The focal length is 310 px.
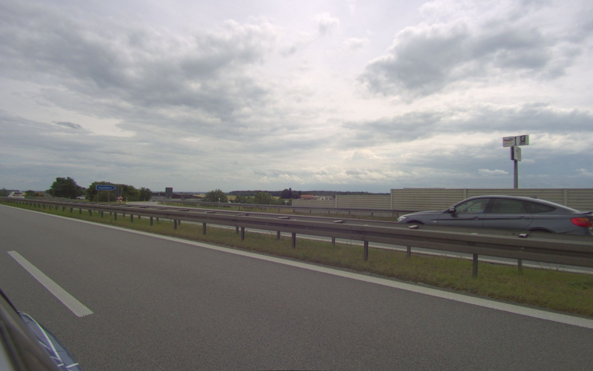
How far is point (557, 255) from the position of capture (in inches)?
165

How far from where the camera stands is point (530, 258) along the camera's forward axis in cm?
436

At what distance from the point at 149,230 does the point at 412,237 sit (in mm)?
9900

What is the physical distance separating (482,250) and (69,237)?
11813 millimetres

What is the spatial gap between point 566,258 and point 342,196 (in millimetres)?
22312

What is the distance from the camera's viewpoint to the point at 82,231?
38.7ft

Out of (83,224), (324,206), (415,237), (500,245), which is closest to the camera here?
(500,245)

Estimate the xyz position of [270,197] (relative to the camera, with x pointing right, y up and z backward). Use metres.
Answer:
(-3.89, -2.26, -55.16)

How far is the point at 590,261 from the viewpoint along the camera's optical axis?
3.94 meters

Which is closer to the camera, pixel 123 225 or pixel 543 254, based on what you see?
pixel 543 254

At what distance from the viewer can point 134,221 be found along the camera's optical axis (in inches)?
583

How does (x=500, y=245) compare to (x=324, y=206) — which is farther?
(x=324, y=206)

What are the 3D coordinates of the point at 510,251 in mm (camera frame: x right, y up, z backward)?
(3203, -951, -4521)

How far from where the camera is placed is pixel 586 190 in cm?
1647

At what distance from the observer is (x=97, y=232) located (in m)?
11.4

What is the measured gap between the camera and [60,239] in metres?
9.69

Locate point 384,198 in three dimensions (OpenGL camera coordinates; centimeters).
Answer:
(718, -103, -2384)

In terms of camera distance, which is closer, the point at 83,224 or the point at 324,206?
the point at 83,224

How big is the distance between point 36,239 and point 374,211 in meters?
19.4

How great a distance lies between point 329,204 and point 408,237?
71.5 ft

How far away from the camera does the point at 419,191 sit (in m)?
22.2

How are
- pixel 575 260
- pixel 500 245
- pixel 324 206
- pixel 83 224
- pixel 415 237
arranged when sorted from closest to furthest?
pixel 575 260, pixel 500 245, pixel 415 237, pixel 83 224, pixel 324 206

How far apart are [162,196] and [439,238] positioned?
73.8 meters
